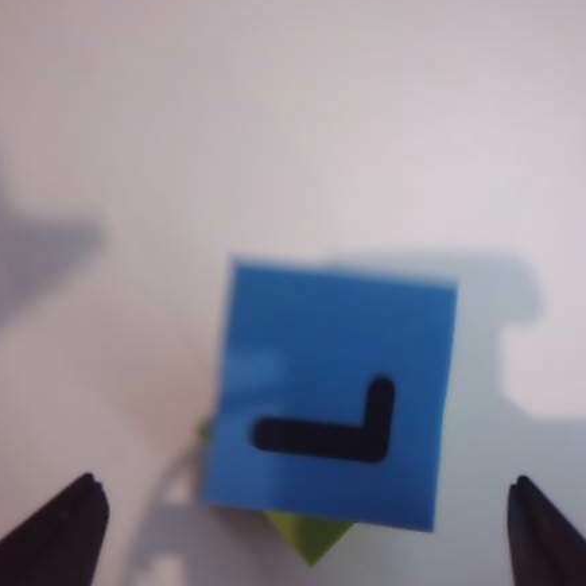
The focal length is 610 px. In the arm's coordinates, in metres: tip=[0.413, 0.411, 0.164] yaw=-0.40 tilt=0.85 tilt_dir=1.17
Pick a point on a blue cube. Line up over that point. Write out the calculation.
Blue cube: at (337, 357)
Going straight down, the gripper lands at: (323, 489)
Gap right in the picture ~ 0.002 m
Gap up in the picture ~ 0.025 m
Picture right, in the arm's axes = (cos(yaw), sin(yaw)) = (cos(-0.40), sin(-0.40)) = (0.921, -0.389)
Picture up, in the arm's axes = (-sin(yaw), cos(yaw)) = (0.389, 0.921)
Move = gap right * picture right + gap up * picture up = 0.002 * (0.921, -0.389) + 0.025 * (0.389, 0.921) = (0.012, 0.022) m
Goal = tip + move = (0.413, 0.411) + (0.012, 0.022) = (0.425, 0.433) m
Length of the move = sqrt(0.012**2 + 0.022**2) = 0.025 m
Lined up before moving (within 0.02 m)? 0.025 >= 0.02, so no
